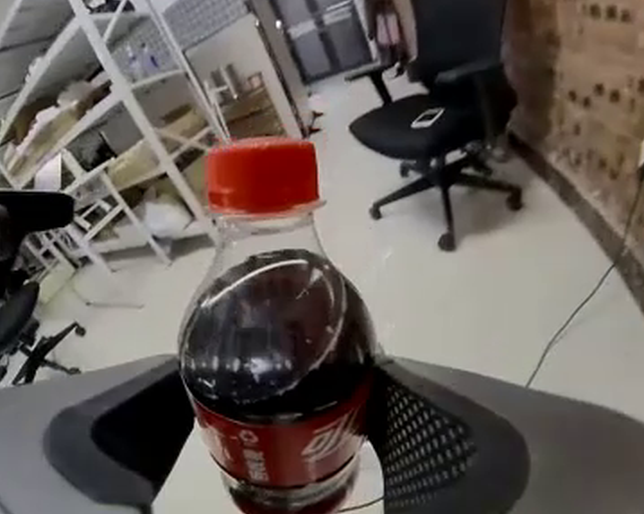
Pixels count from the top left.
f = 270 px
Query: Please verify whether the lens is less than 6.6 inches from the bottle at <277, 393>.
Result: yes
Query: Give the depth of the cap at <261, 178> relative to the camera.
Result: 2.8 inches
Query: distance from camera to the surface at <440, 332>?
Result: 32.0 inches
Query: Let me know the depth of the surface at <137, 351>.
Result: 42.2 inches
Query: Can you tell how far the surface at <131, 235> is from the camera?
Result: 60.7 inches
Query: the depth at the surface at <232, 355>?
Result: 3.1 inches
